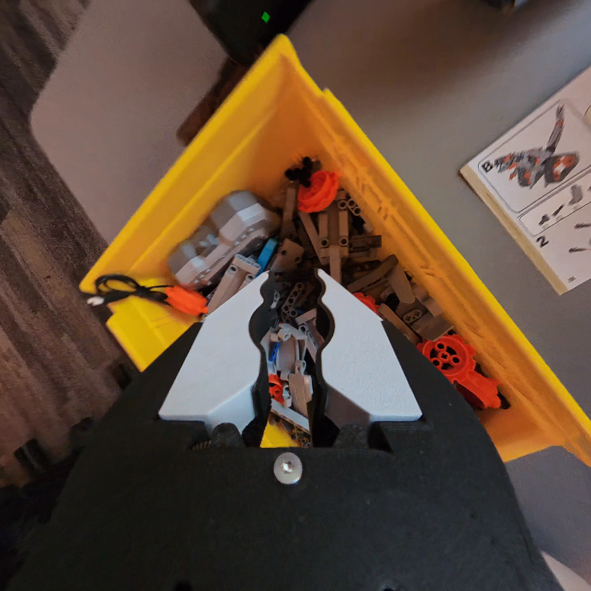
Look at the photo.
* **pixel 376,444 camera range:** 62 mm
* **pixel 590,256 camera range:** 184 mm
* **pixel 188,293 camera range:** 213 mm
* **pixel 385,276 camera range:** 214 mm
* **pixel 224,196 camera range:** 193 mm
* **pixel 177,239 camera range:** 204 mm
